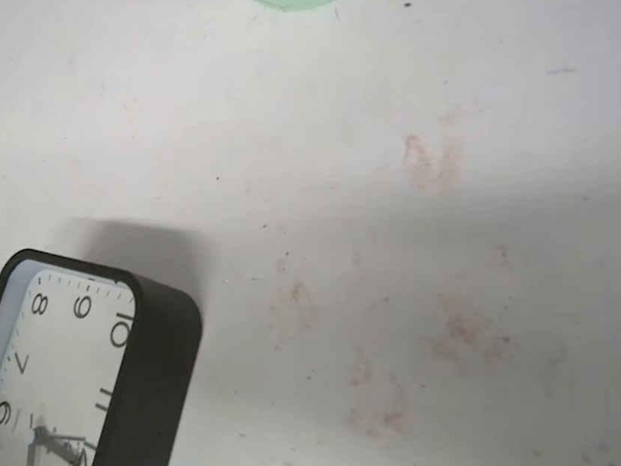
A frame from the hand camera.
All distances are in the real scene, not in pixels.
The segment joining the spot at [211, 184] and the spot at [107, 289] has a length of 2.7 inches.
In camera coordinates, the spot at [244, 437] has a depth of 7.9 inches.
Taking the spot at [591, 415] as the reference, the spot at [63, 272] is farther away by 2.0 inches.
The range from the camera to the spot at [200, 298] is 9.0 inches.
